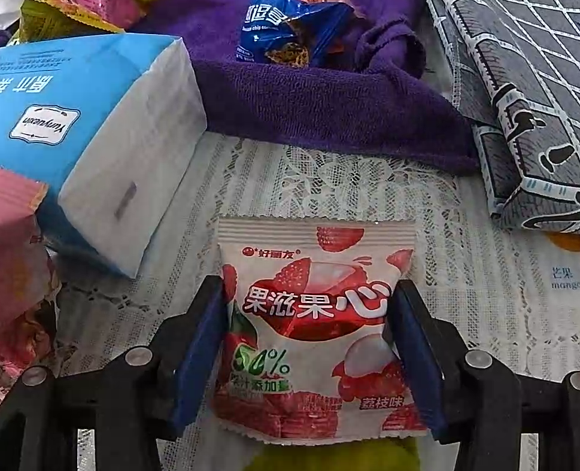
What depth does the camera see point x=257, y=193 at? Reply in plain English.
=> Approximately 0.153 metres.
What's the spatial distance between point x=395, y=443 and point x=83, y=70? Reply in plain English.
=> 0.164 metres
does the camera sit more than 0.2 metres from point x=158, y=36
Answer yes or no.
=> No.
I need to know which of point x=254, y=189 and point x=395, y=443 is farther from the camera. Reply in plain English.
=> Point x=254, y=189 is more distant.
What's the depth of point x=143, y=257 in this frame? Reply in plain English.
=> Around 0.138 metres.
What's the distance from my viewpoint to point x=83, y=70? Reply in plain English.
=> 0.110 metres or so.
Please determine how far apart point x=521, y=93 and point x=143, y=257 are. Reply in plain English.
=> It's about 0.167 metres.
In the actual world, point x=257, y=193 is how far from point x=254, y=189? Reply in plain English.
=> I'd say 0.003 metres.
